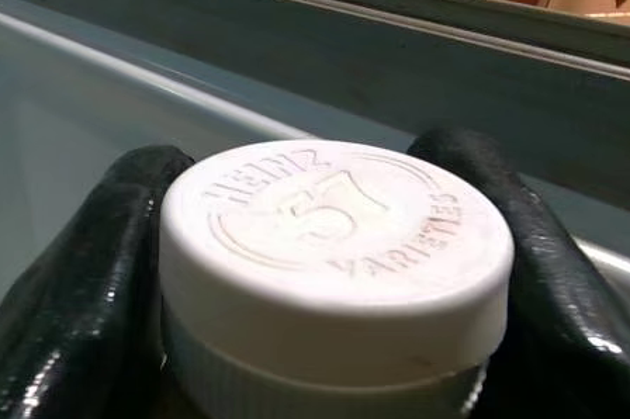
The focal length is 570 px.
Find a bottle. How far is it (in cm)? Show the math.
Pixel: (336, 272)
Edges: (163, 304), (505, 320)
Size in pixels = √((505 − 163)² + (320 − 304)²) = 342 px
Real size ≈ 3.5 cm
Depth = focal length × real size ÷ size in pixels = 570 × 3.5 ÷ 342 = 5.8 cm
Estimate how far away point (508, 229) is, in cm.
6.3
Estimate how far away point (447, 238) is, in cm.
6.1
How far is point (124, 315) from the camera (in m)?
0.057
